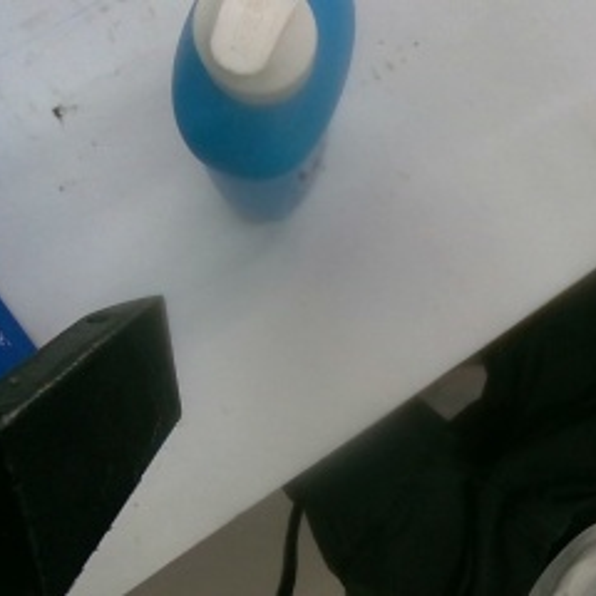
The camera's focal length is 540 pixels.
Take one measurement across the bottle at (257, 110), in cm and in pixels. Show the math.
Actual size ≈ 4.9 cm
Edge pixels: (175, 110), (334, 110)
Size in pixels = 334 − 175 = 159 px
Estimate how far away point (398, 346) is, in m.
0.352
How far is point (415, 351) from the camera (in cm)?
35.4
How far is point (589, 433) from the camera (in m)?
0.485
